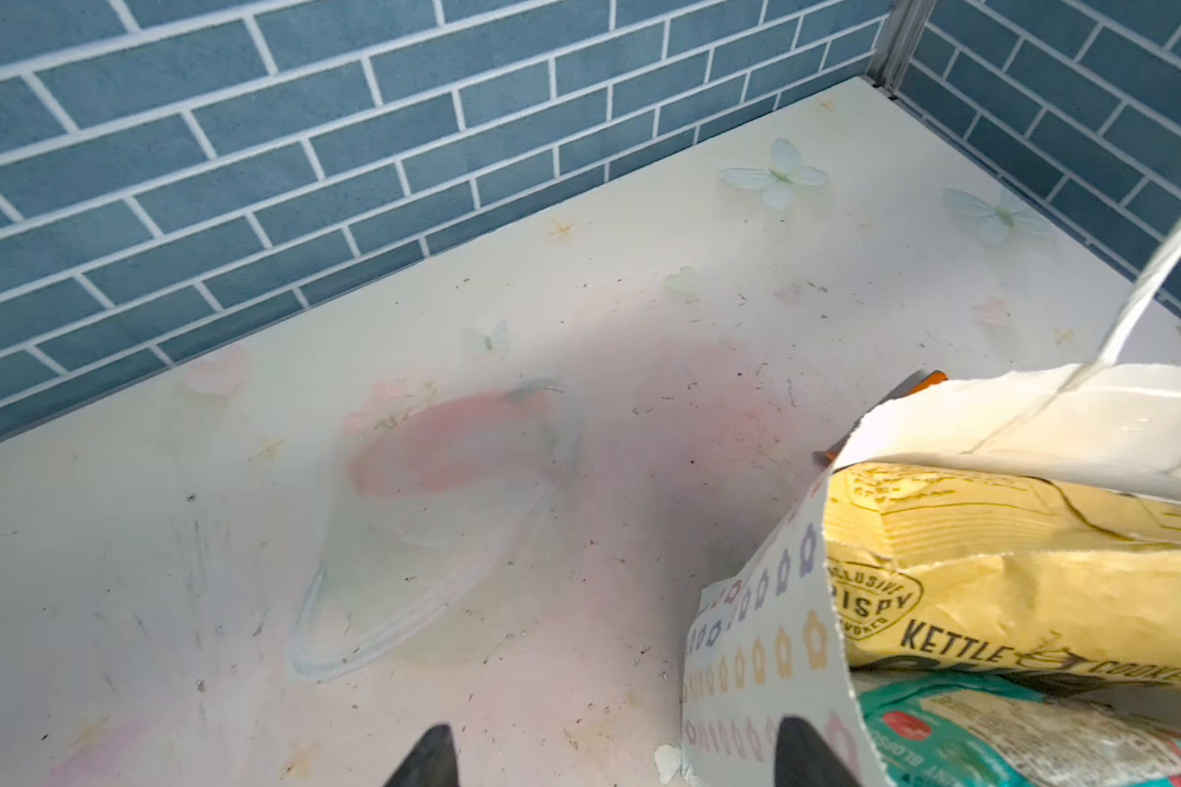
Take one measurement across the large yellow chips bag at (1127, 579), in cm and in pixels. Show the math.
Real size ≈ 6.4 cm
Endpoints: (1115, 683), (1138, 496)
Size in pixels = √((1138 - 1115)² + (683 - 496)²) = 188 px
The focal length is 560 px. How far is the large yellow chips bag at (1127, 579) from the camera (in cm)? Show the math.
Distance = focal length · real size / size in pixels = 560 · 6.4 / 188 = 19.1 cm
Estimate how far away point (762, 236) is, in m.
0.582
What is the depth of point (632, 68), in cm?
55.6
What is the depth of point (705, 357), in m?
0.508
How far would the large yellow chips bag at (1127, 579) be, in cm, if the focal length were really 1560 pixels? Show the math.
Distance = focal length · real size / size in pixels = 1560 · 6.4 / 188 = 53.1 cm
